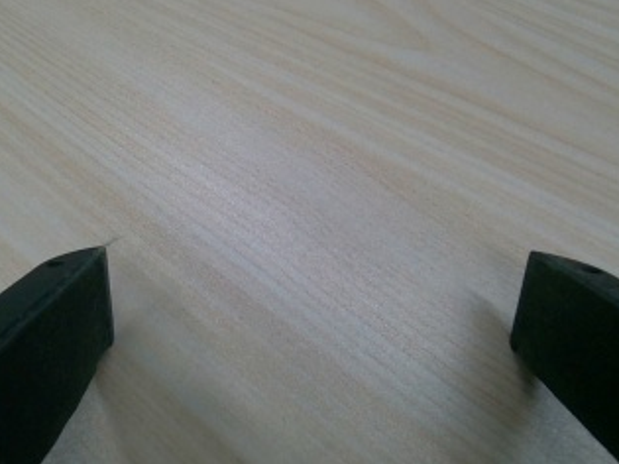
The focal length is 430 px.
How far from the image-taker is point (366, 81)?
0.453ft

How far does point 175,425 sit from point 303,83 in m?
0.10

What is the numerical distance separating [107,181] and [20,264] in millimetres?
31

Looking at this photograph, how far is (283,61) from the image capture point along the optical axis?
0.14 m

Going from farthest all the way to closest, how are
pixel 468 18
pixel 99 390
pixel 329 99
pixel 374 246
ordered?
pixel 468 18 → pixel 329 99 → pixel 374 246 → pixel 99 390

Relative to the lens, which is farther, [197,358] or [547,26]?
[547,26]

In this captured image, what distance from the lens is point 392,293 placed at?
0.11m

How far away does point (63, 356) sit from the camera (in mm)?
64

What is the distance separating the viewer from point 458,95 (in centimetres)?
13.8

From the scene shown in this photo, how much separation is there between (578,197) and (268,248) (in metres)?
0.09

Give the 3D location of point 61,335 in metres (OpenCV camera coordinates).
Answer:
(-0.038, 0.016, 0.063)

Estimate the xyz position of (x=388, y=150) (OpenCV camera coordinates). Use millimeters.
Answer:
(22, -24, 126)

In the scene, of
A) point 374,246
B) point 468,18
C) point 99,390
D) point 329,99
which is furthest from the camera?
point 468,18

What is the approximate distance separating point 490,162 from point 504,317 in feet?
0.15

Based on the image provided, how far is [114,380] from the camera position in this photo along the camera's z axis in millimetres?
91

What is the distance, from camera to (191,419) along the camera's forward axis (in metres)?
0.09

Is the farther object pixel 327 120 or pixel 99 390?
pixel 327 120

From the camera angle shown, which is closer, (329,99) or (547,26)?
(329,99)

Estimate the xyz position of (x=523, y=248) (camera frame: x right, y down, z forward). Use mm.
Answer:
(54, 4, 115)

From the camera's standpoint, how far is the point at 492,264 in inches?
4.42

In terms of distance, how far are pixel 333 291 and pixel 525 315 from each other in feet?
0.13

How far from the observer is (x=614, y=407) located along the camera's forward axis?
0.07 m

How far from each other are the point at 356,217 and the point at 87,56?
104mm
